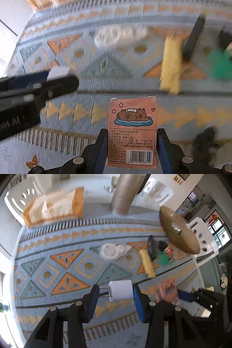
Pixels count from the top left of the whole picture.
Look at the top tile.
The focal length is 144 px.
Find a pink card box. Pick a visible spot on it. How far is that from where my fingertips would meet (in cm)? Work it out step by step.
Where the fingertips would meet: at (131, 135), depth ≈ 12.9 cm
Pink card box: at (133, 132), depth ≈ 11.0 cm
Ahead = object depth - fingertip depth = 11.0 - 12.9 = -1.9 cm
Right of the fingertips ≈ 0.1 cm
Down from the fingertips ≈ -0.8 cm
Straight-line distance = √(ahead² + right² + down²) = √((-1.9)² + 0.1² + (-0.8)²) = 2.1 cm
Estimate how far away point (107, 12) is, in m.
0.234
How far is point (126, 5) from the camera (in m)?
0.233
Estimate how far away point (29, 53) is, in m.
0.246
